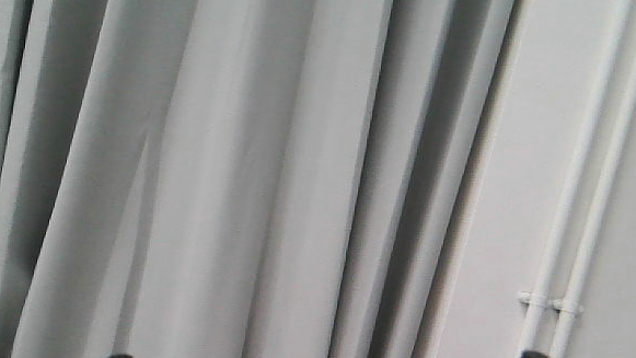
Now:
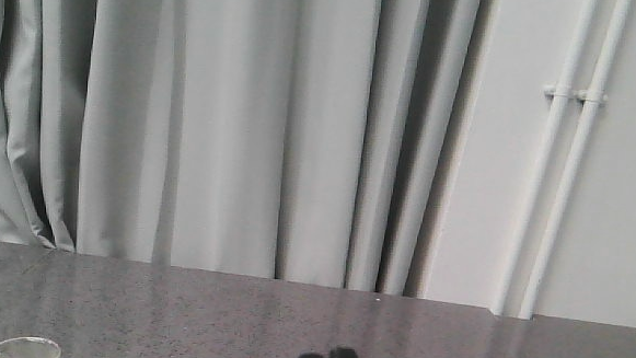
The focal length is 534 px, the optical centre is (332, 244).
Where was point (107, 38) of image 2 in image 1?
[66, 220]
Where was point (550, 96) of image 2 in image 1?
[525, 304]
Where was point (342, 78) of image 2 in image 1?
[312, 271]
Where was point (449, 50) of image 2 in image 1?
[423, 251]
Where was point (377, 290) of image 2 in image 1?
out of view
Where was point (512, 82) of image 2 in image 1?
[487, 286]
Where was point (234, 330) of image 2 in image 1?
out of view
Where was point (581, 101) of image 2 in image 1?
[557, 310]
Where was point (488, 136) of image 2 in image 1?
[463, 339]
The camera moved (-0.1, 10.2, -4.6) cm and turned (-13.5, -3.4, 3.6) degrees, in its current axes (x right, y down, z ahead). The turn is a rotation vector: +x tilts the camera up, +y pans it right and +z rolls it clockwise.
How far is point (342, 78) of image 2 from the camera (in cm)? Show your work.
Match in image 1: (312, 271)
Lens distortion: small
Without the rotation = (312, 271) rotated by (13.5, 3.4, -3.6) degrees = (342, 144)
Shift in y = 144 - 78 = 66 px
Pixels from centre = 144 - 244 = -100 px
Depth = (focal length × move down - pixels from centre × move ahead) / shift = (534 × 10.2 - (-100) × (-4.6)) / 66 = (5446.8 - 460) / 66 = 4986.8 / 66 = 75.6 cm
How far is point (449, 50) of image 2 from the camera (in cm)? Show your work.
Match in image 1: (423, 251)
Lens distortion: small
Without the rotation = (423, 251) rotated by (13.5, 3.4, -3.6) degrees = (455, 115)
Shift in y = 115 - 50 = 65 px
Pixels from centre = 115 - 244 = -129 px
Depth = (focal length × move down - pixels from centre × move ahead) / shift = (534 × 10.2 - (-129) × (-4.6)) / 65 = (5446.8 - 593.4) / 65 = 4853.4 / 65 = 74.7 cm
